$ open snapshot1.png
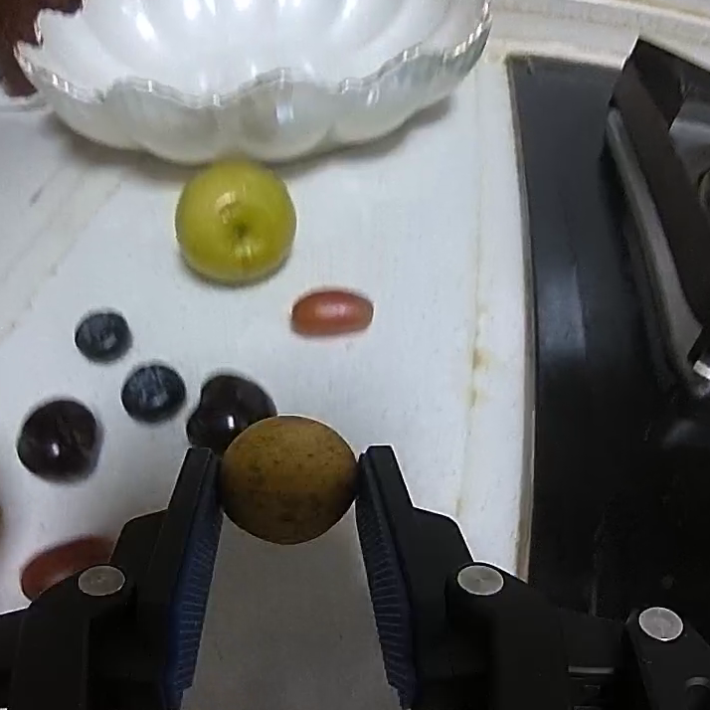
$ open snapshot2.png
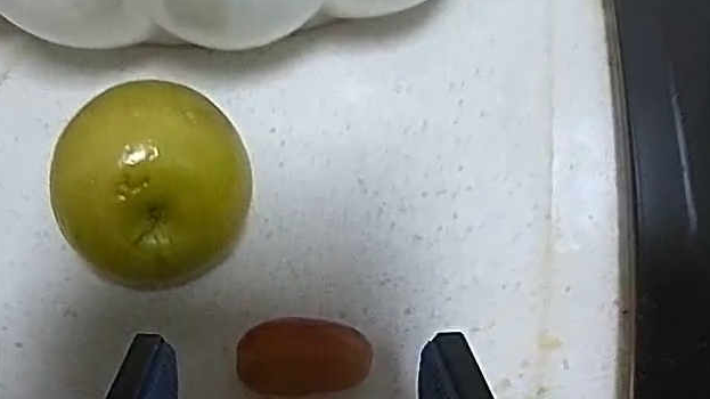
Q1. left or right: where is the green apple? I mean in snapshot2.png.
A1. left

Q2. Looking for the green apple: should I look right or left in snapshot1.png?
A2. left

